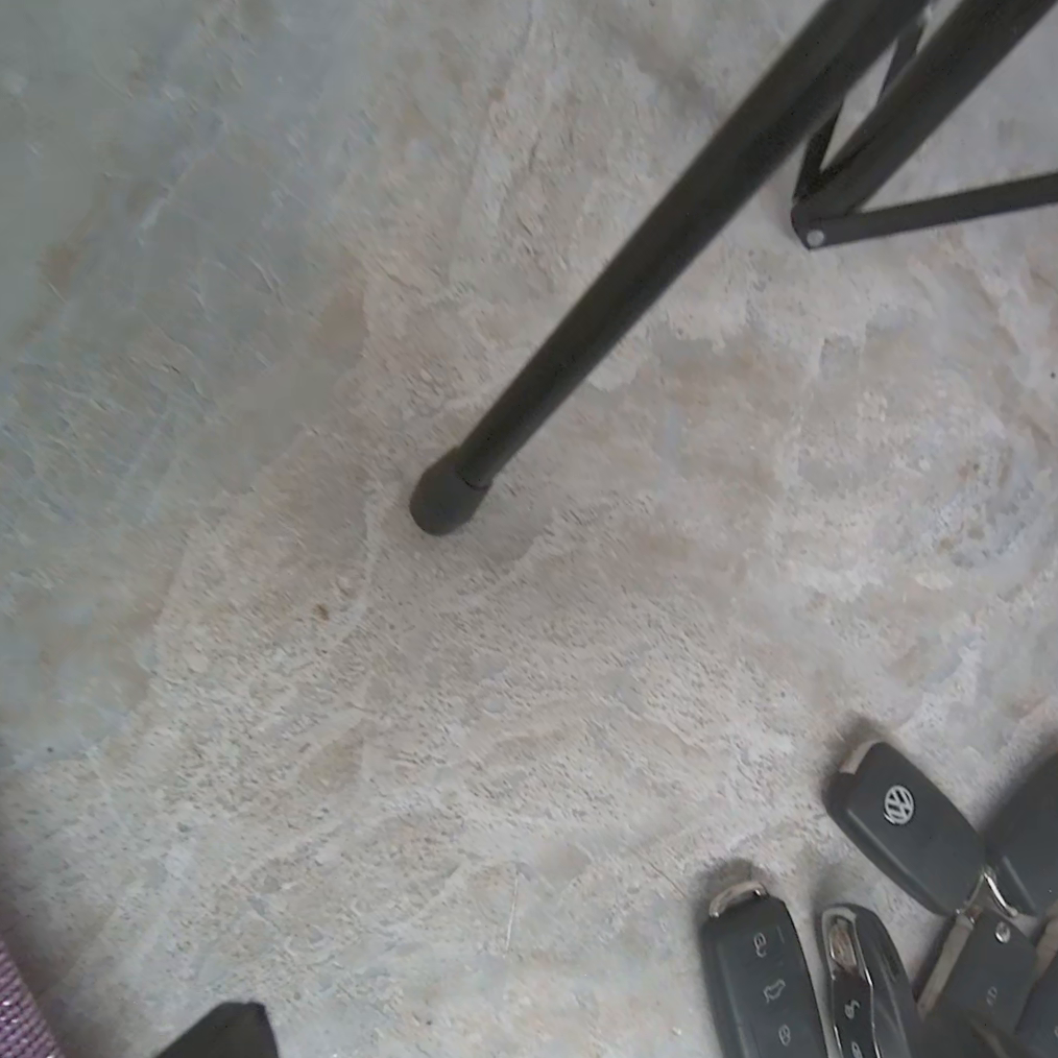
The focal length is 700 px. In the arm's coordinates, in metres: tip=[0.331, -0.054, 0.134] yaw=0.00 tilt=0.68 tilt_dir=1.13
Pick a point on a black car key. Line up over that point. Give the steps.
Black car key: pixel (754, 963)
Where the gripper would land: (464, 869)
Gap right in the picture ≈ 0.090 m
Gap up in the picture ≈ -0.031 m
Picture right, in the arm's axes = (cos(yaw), sin(yaw)) = (cos(0.00), sin(0.00)) = (1.000, 0.000)
Picture up, in the arm's axes = (-sin(yaw), cos(yaw)) = (0.000, 1.000)
Move = gap right × picture right + gap up × picture up = 0.090 × (1.000, 0.000) + (-0.031) × (0.000, 1.000) = (0.090, -0.031) m
New position = tip + move = (0.331, -0.054) + (0.090, -0.031) = (0.421, -0.085) m
Distance to move = √(0.090² + (-0.031)²) = 0.095 m
Lined up to begin with (within 0.02 m)? 0.095 ≥ 0.02, so no
